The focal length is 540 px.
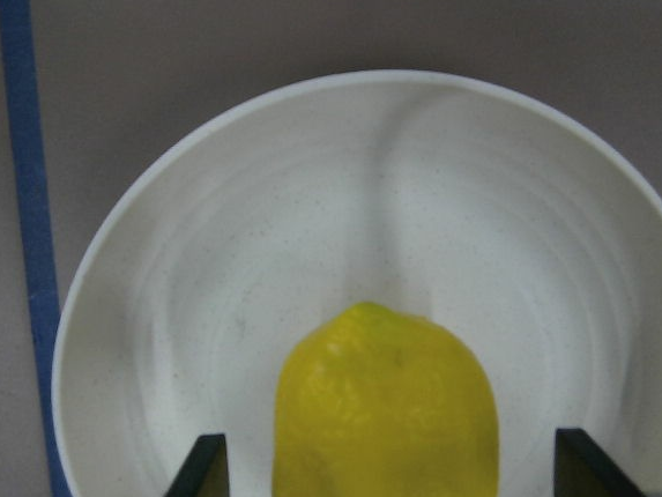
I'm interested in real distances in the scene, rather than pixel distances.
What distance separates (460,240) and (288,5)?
9.0cm

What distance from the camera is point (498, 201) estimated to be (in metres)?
0.168

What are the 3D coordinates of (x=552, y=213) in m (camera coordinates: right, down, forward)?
(0.069, -0.011, 0.166)

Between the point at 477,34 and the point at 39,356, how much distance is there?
17.9 cm

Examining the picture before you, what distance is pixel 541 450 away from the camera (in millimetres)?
185

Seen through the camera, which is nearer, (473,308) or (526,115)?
(526,115)

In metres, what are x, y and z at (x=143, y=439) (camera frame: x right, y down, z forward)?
(-0.062, 0.064, 0.180)

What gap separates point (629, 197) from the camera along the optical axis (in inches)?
5.96

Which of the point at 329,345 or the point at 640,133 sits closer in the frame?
the point at 329,345

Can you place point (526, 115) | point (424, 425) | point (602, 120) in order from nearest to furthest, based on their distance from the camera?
point (424, 425) → point (526, 115) → point (602, 120)

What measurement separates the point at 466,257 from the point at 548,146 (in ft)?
0.140

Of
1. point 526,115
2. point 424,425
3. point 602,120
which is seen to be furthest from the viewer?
point 602,120

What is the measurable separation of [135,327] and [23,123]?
74mm

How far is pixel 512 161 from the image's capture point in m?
0.160

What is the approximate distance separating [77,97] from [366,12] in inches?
3.69

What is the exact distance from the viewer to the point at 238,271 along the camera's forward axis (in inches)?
6.90

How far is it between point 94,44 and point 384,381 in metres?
0.134

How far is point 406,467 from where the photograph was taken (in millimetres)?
121

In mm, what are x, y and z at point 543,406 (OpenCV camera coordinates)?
(73, 54, 182)

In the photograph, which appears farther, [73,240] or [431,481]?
[73,240]

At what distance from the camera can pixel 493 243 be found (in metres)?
0.172

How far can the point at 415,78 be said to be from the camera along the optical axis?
0.143 metres

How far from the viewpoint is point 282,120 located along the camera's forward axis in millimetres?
151
